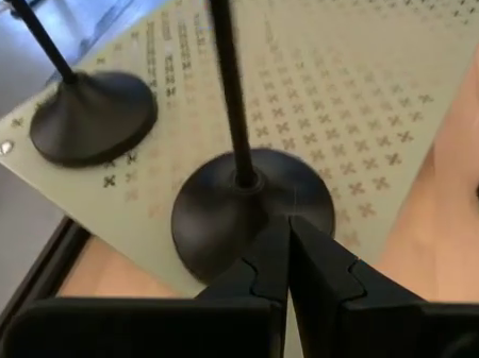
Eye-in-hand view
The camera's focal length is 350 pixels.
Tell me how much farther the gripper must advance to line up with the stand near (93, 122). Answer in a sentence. Measured along the approach axis, the fingertips are short of the stand near (93, 122) by 74 mm.
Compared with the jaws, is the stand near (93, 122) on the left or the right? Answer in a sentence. To bring the tool in line with the stand near (93, 122), nudge it left.
